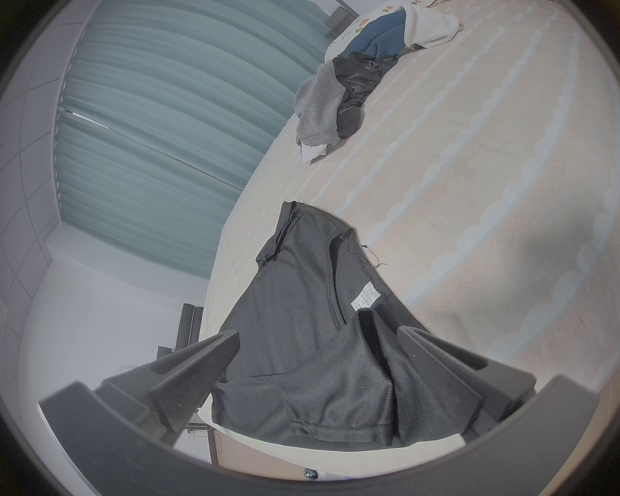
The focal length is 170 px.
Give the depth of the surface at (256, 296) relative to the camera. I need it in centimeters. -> 37.7 cm
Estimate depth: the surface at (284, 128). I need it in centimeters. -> 102.5 cm
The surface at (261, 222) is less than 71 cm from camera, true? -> Yes
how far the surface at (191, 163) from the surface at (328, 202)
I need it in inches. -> 63.4 in
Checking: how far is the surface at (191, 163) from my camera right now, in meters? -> 1.266 m
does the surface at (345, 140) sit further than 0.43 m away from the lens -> No
